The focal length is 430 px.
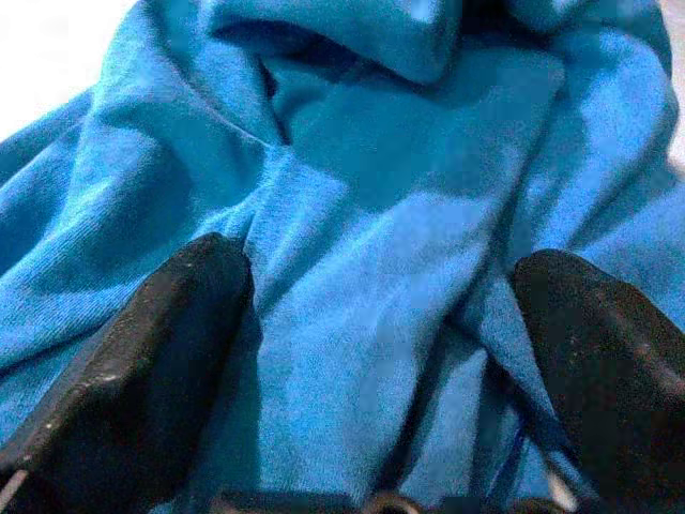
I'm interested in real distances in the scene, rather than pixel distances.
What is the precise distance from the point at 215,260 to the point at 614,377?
70 millimetres

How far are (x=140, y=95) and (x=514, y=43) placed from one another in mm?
98

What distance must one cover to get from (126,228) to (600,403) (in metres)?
0.099

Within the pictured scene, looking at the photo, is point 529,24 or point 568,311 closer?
point 568,311

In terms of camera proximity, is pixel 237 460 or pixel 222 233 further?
pixel 222 233

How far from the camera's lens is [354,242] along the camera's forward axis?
3.77 inches

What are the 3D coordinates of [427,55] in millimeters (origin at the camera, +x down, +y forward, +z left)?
(-43, 95, -19)

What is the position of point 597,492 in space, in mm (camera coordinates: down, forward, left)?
(39, 71, -41)

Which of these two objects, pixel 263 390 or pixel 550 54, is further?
pixel 550 54

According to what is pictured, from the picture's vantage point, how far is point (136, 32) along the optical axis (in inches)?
4.41

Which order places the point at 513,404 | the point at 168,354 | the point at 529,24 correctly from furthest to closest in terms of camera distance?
the point at 529,24
the point at 513,404
the point at 168,354

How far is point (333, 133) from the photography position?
11.0 cm

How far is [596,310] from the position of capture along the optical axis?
0.072 m

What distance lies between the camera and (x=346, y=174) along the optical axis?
0.104 m

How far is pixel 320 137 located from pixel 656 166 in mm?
85

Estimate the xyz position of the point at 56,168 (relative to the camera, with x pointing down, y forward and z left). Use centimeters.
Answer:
(-2.0, 10.6, 7.0)

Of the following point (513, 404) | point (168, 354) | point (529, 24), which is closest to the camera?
point (168, 354)

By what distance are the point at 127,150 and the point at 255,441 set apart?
7.2 centimetres

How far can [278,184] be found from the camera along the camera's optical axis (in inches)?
4.13

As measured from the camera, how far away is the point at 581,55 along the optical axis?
11.7cm

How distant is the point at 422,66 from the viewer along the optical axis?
99 mm

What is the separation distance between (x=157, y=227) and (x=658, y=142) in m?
0.124

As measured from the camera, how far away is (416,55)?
96mm
